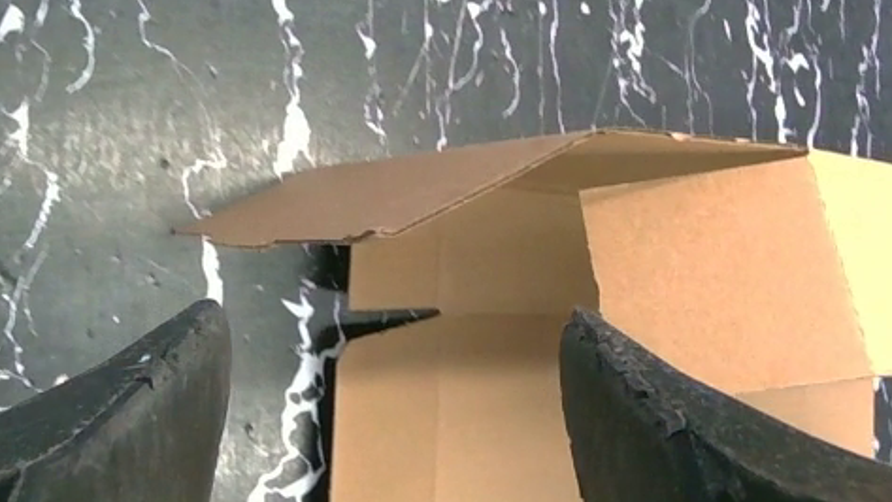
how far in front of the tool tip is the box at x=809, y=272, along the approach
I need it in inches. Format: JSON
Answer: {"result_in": 1.3}
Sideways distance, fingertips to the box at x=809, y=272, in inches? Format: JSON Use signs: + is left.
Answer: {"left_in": -3.9}
